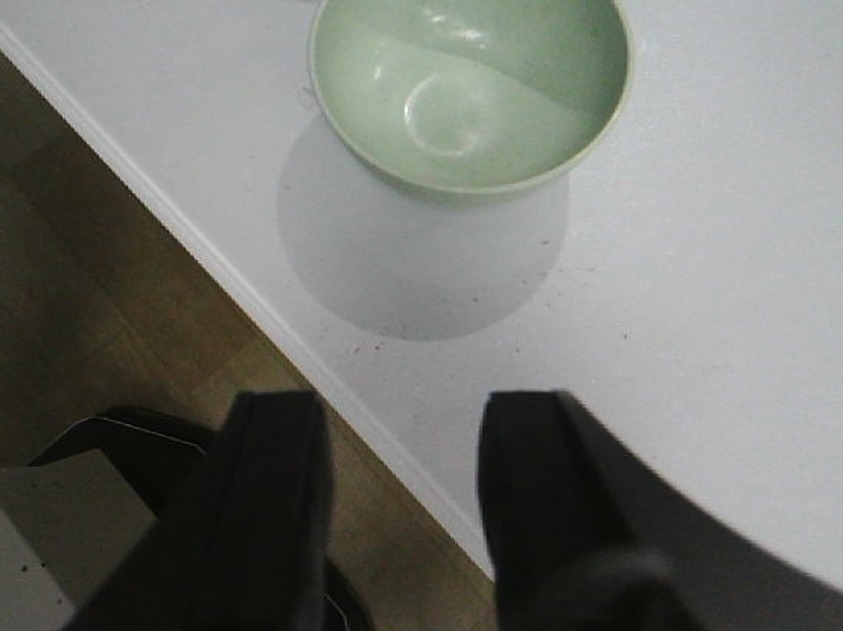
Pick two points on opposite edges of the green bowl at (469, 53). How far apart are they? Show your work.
Actual span ≈ 12.6 cm
Edges: (311, 59), (629, 59)
Span in pixels = 629 − 311 = 318 px
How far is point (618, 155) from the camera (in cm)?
35.1
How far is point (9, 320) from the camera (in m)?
1.191
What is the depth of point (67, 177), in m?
1.273
